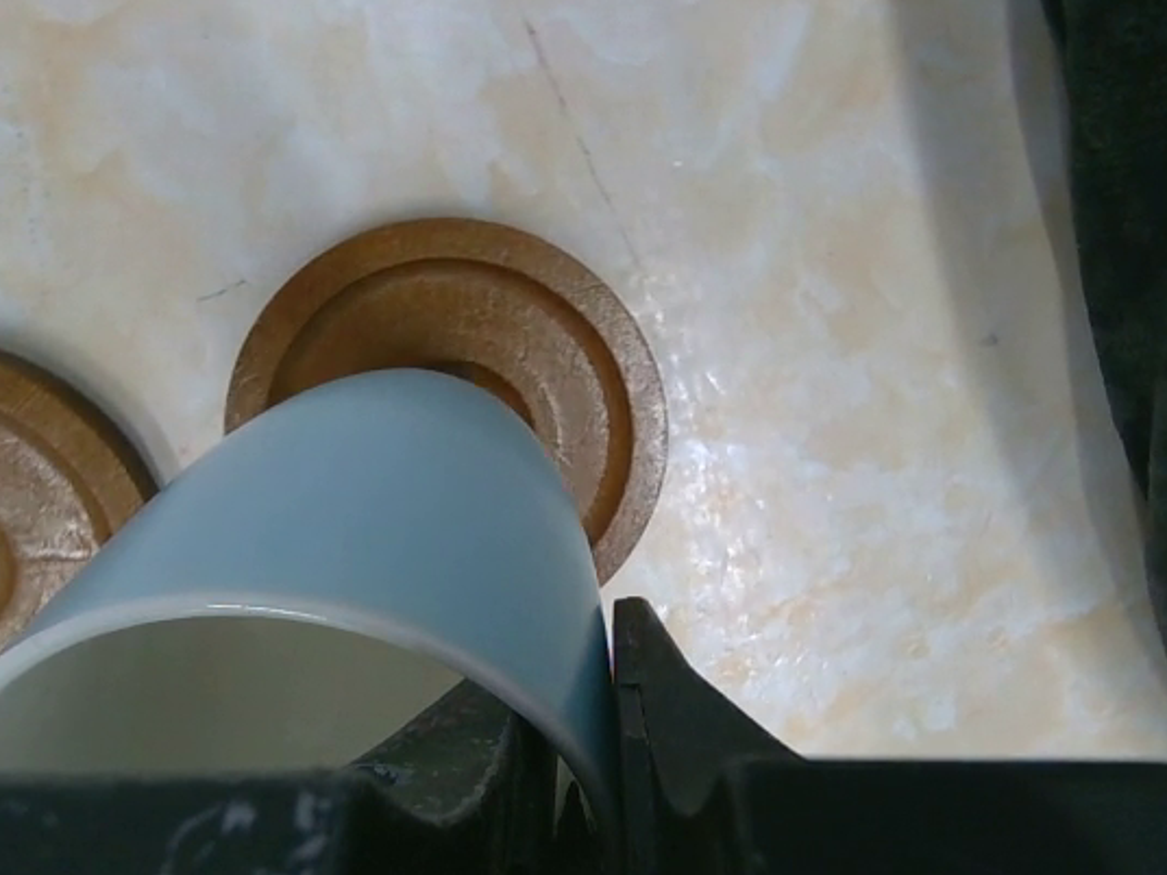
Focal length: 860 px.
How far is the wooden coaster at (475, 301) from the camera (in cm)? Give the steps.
Actual size ≈ 10.2 cm
Opposite edges: (279, 292), (665, 447)
Size in pixels = √((665 − 279)² + (447 − 292)²) = 416 px
Depth = focal length × actual size ÷ size in pixels = 860 × 10.2 ÷ 416 = 21.1 cm
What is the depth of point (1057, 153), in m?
0.235
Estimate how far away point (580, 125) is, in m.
0.210
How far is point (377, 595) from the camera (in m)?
0.094
